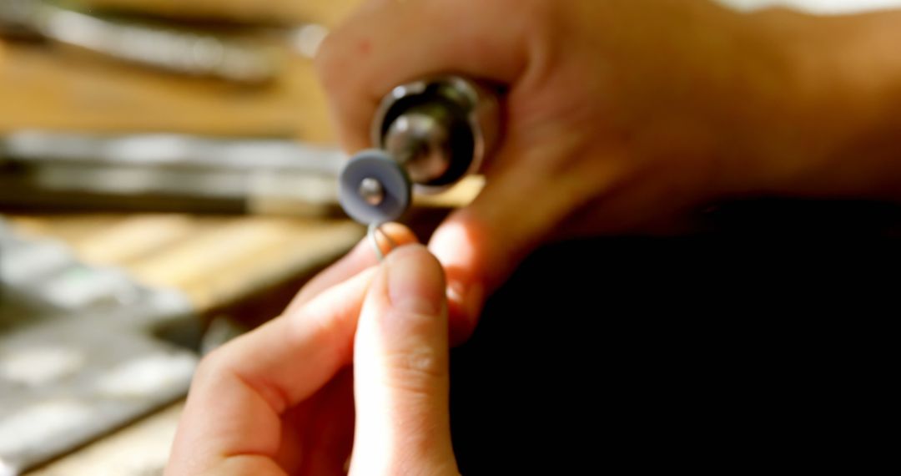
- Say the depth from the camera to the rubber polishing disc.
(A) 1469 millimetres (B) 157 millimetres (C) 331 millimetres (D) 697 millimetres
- C
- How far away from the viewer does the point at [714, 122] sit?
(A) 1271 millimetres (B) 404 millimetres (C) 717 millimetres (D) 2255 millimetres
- B
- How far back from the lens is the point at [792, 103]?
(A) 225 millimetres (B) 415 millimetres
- B
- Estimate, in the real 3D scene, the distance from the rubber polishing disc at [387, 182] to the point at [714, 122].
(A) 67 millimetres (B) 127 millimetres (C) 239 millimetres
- B
